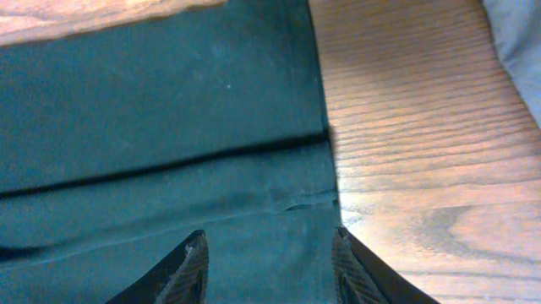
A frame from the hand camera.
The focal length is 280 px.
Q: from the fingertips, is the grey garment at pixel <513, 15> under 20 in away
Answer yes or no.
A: Yes.
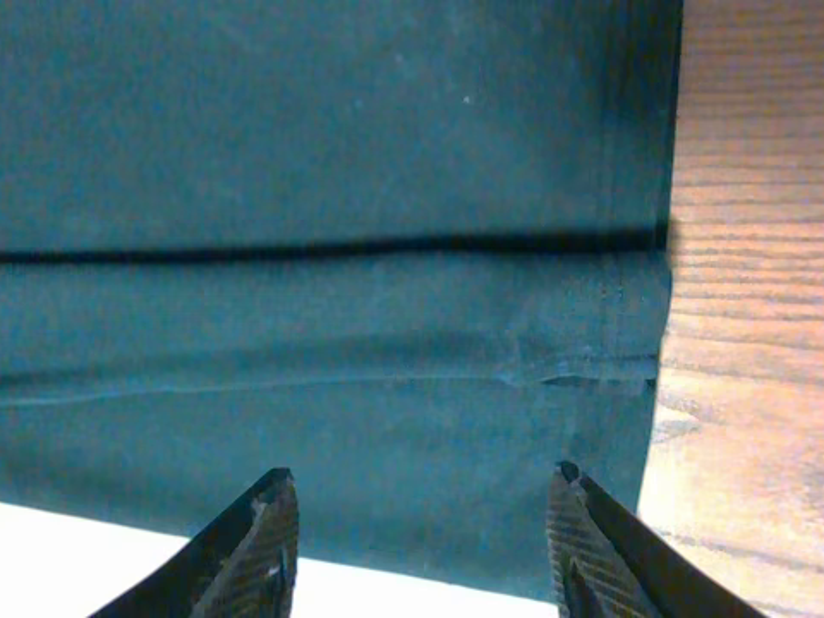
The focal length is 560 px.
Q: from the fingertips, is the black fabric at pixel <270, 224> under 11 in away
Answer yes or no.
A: Yes.
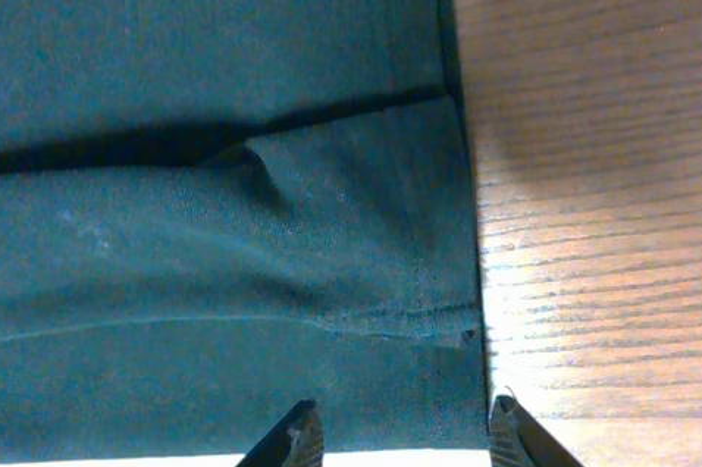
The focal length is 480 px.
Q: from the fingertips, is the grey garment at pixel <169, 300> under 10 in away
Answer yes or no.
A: Yes.
